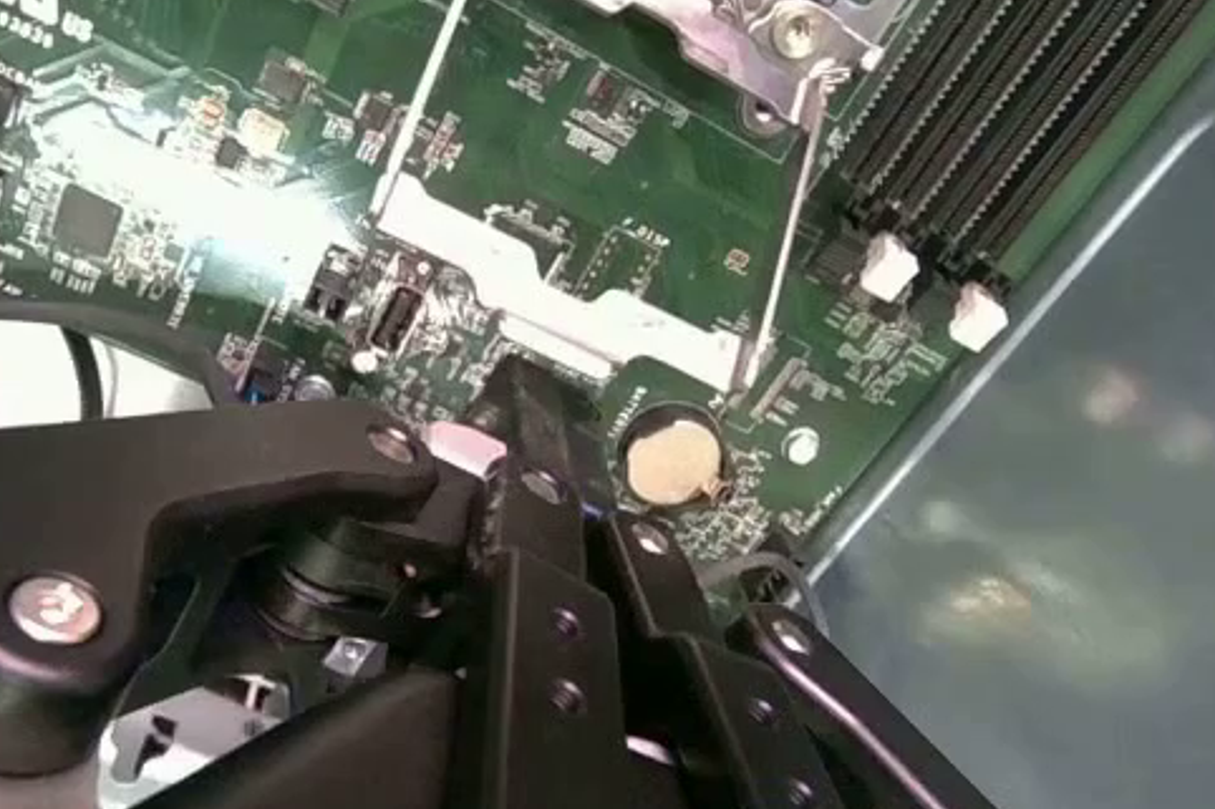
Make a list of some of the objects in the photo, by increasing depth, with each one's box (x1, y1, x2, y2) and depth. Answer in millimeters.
- black cable: [60, 328, 106, 421], 201 mm
- black cable: [698, 549, 829, 635], 220 mm

